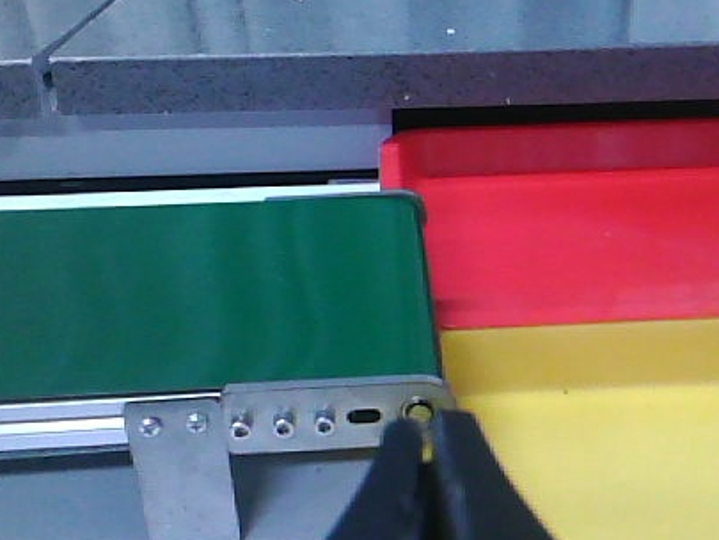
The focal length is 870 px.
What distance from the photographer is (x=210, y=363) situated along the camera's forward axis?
1.055ft

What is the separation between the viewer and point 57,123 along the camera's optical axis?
608 millimetres

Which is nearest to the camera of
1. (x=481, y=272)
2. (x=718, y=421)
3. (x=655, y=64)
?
(x=718, y=421)

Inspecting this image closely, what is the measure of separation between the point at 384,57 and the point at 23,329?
30.8 cm

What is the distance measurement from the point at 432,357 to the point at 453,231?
0.780 ft

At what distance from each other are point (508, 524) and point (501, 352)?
1.050 feet

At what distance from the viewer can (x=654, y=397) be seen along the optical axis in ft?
1.289

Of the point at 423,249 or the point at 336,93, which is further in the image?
the point at 336,93

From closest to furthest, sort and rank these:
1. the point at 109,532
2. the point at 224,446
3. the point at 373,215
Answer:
the point at 224,446
the point at 109,532
the point at 373,215

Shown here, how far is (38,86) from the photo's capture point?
580 mm

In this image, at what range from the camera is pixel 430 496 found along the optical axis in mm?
91

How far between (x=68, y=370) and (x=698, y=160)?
0.456m

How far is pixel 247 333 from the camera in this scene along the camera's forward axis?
0.338 metres

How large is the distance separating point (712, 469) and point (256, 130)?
0.387 meters

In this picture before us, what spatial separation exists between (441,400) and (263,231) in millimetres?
142

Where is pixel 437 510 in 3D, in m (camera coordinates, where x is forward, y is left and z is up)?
(0.089, -0.008, -0.024)

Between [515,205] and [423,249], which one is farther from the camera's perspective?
[515,205]

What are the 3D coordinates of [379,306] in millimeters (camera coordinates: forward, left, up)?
(349, -8, -15)

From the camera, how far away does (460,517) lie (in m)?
0.087

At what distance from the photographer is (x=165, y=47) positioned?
59.3 cm

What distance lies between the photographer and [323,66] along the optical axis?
1.874 feet

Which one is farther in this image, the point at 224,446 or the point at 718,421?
the point at 718,421

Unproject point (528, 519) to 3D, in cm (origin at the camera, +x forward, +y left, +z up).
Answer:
(8.6, -1.7, -2.4)
